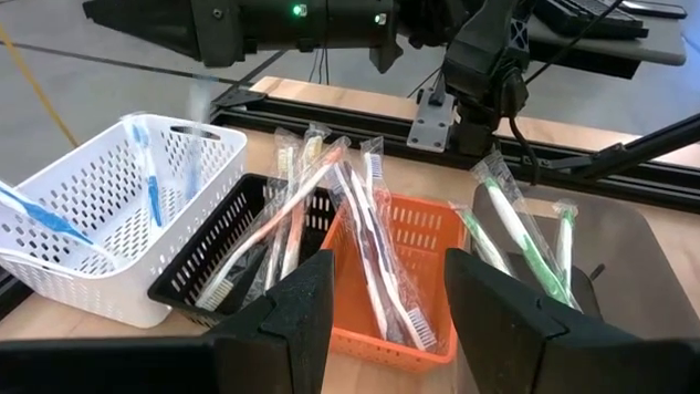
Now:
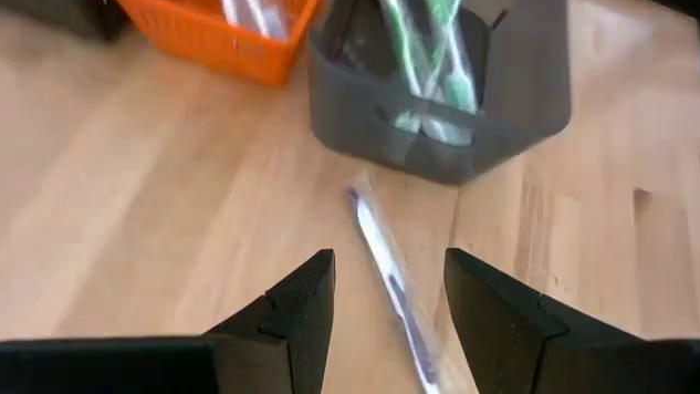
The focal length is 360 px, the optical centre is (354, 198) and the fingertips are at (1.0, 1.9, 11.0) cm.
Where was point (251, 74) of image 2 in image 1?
[400, 367]
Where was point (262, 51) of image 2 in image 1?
[420, 360]
